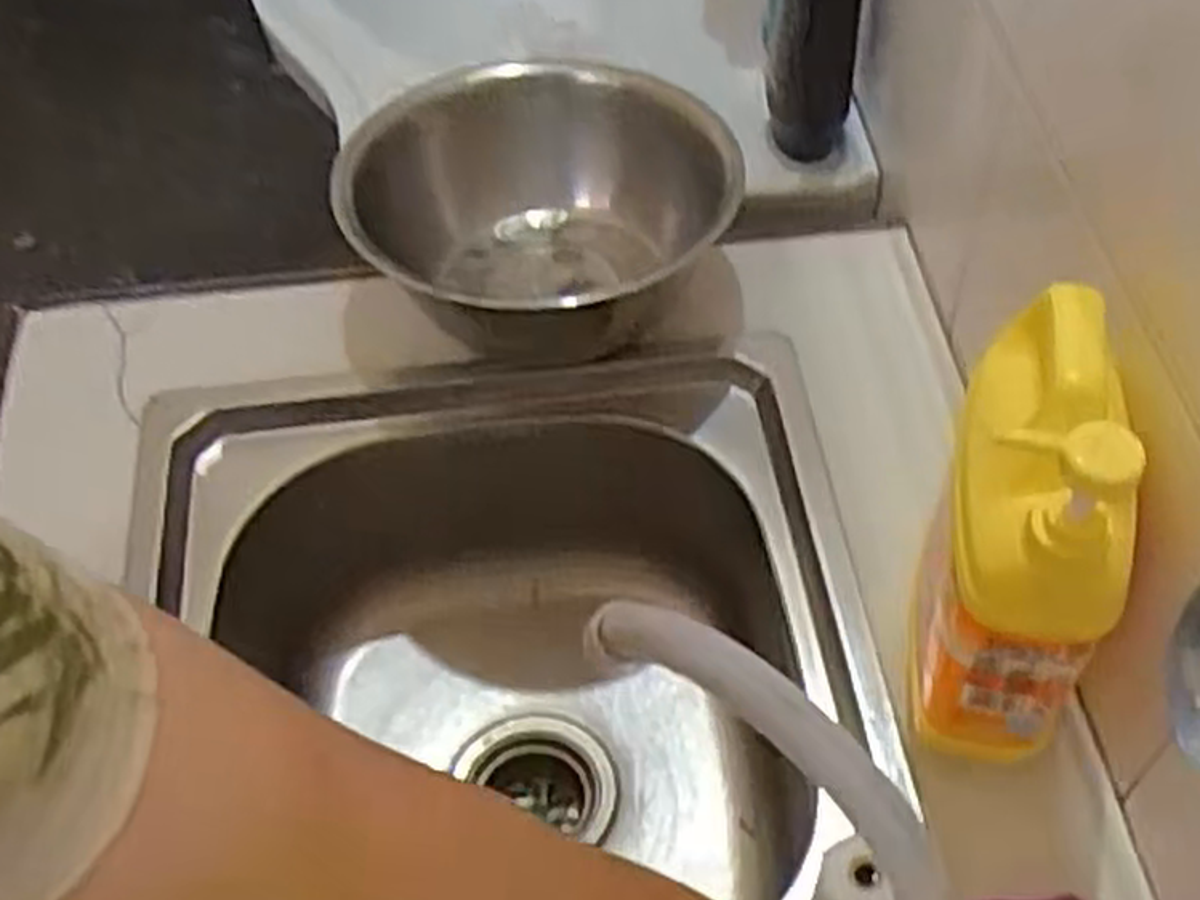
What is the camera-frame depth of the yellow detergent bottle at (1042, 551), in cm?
54.9
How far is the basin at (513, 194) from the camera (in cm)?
81.4
